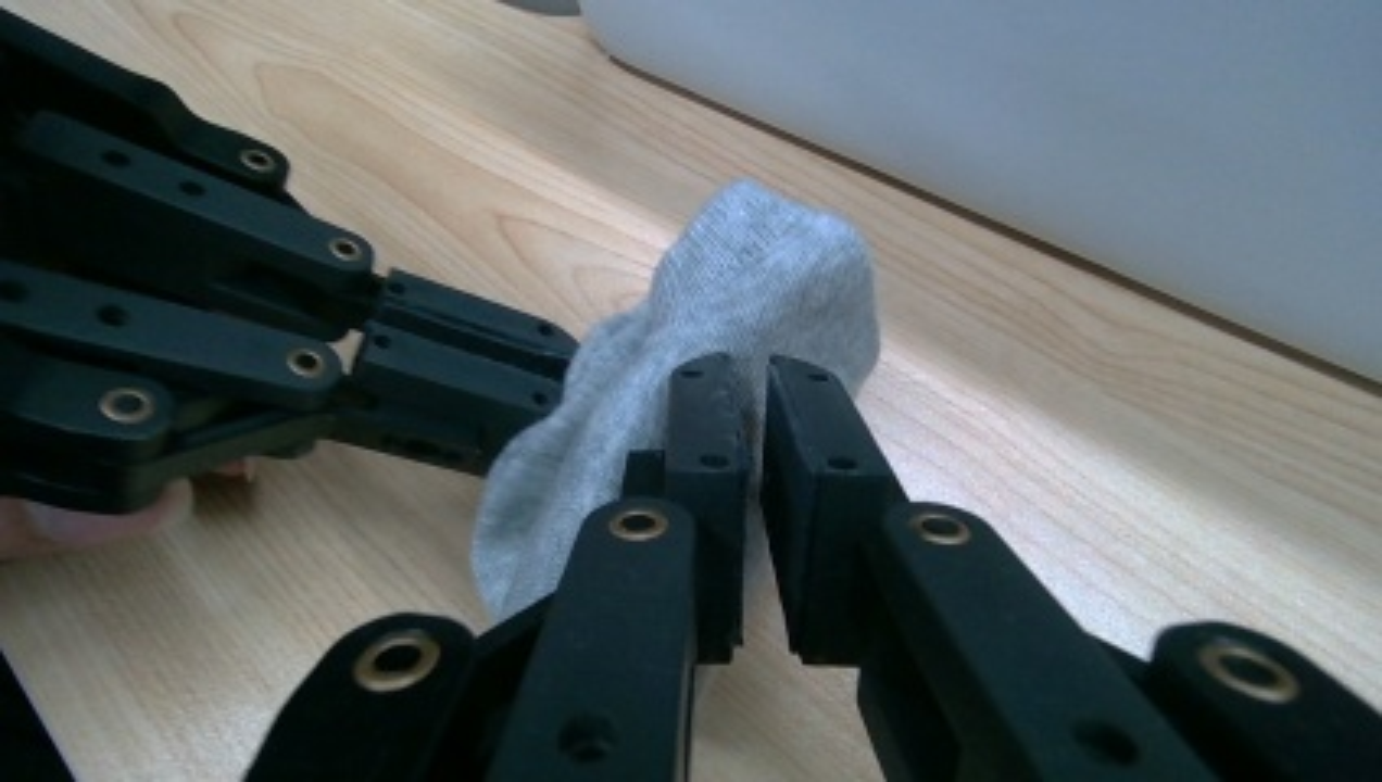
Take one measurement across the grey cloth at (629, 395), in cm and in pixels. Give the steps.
Real size ≈ 6.5 cm
Edges: (485, 491), (863, 241)
Size in the image = √((863 − 485)² + (491 − 241)²) = 453 px
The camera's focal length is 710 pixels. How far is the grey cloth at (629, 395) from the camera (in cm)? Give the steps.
Distance = focal length × real size ÷ size in the image = 710 × 6.5 ÷ 453 = 10.2 cm
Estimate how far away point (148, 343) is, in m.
0.091
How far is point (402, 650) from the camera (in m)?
0.060
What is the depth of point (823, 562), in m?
0.076
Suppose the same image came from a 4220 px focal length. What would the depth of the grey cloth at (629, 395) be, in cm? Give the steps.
Distance = focal length × real size ÷ size in the image = 4220 × 6.5 ÷ 453 = 60.6 cm
